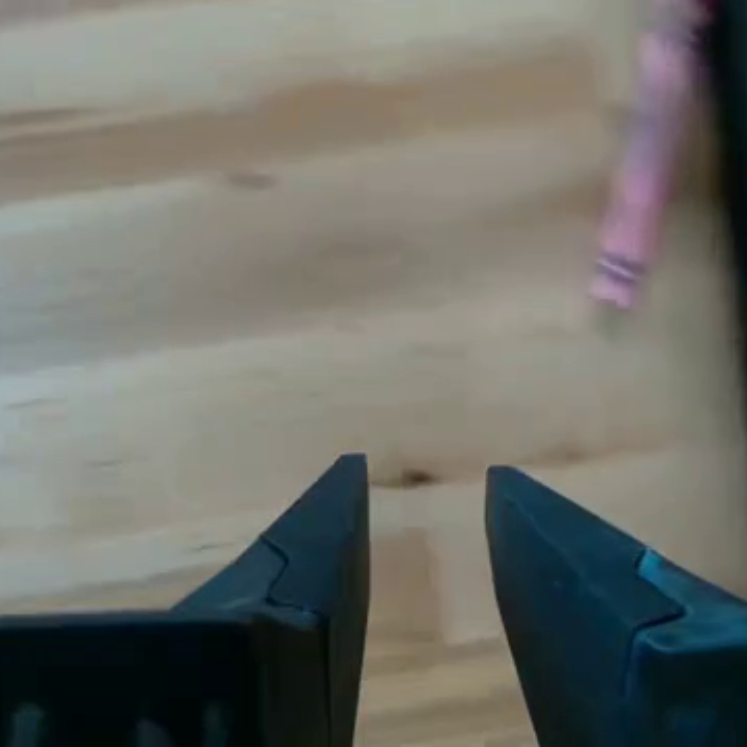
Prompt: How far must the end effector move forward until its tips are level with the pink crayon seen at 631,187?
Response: About 3.3 inches.

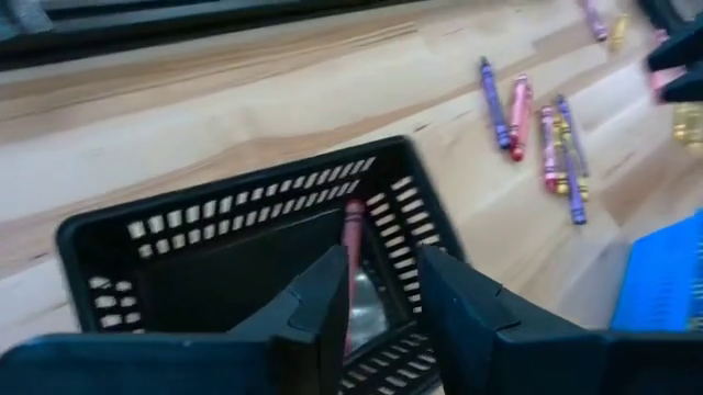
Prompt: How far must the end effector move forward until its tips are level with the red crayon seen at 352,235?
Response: About 3.6 inches.

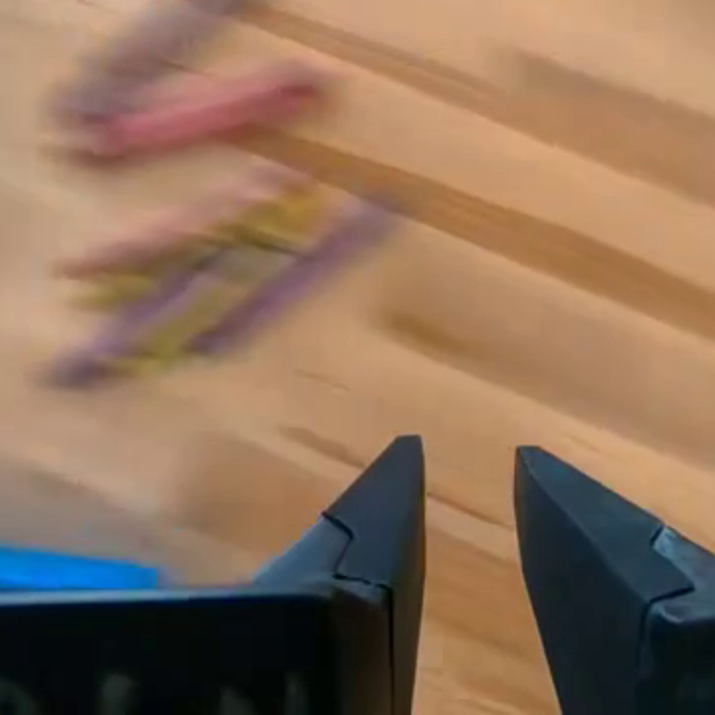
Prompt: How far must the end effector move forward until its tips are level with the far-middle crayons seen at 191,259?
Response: About 5.0 inches.

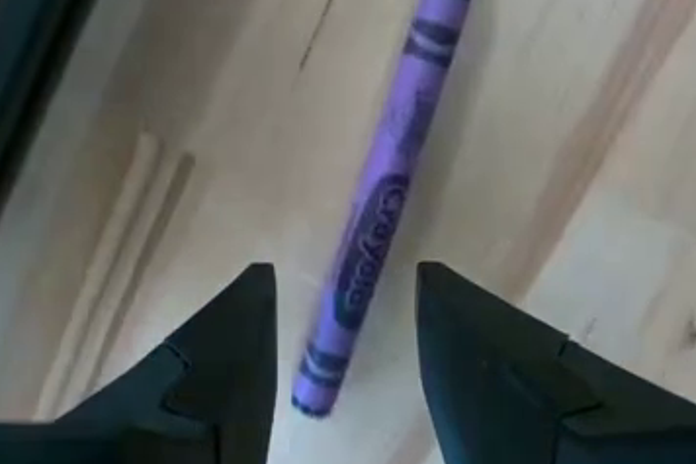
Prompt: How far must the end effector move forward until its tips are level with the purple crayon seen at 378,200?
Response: About 0.3 inches.

